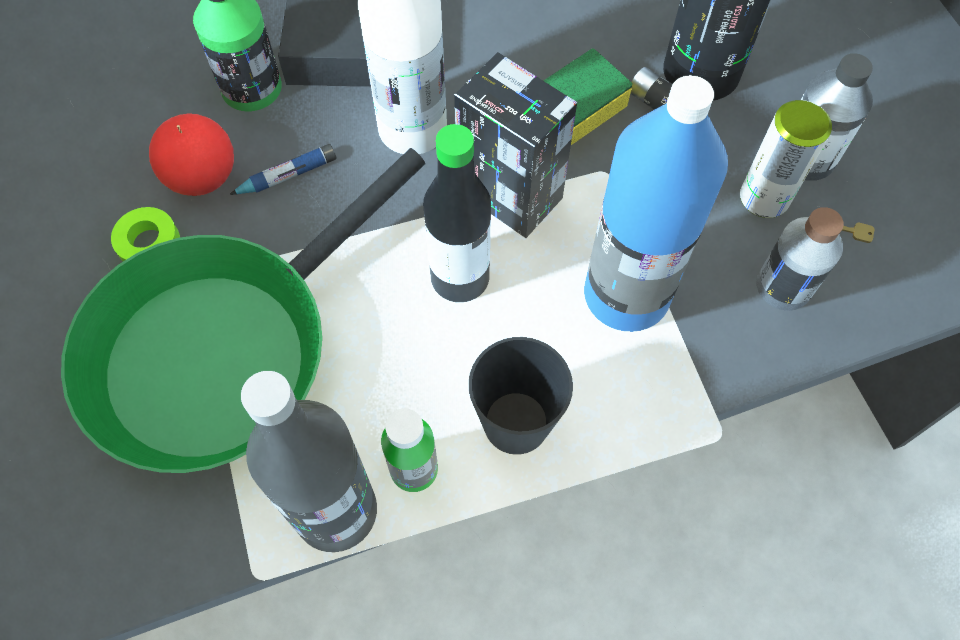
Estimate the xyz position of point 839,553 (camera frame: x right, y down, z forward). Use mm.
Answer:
(562, 365, 1439)

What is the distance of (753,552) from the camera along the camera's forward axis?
1.44 meters

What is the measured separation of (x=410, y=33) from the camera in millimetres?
832

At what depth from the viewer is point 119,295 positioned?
897mm

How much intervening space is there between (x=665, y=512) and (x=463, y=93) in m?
0.87

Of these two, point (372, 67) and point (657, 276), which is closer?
point (657, 276)

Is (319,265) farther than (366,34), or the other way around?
(319,265)

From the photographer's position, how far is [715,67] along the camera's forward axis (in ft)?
3.21

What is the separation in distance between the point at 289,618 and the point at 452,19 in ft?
2.96

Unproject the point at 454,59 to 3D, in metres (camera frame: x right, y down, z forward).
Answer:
(-0.029, -0.298, 1.054)

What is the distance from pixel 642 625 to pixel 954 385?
22.47 inches

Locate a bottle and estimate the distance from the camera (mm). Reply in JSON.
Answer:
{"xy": [801, 259], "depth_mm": 841}

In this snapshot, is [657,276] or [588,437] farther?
[588,437]

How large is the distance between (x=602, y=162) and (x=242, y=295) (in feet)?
1.33

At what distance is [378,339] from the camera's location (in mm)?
906

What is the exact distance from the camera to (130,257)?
0.89m

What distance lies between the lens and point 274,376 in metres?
0.57

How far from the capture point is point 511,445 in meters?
0.81
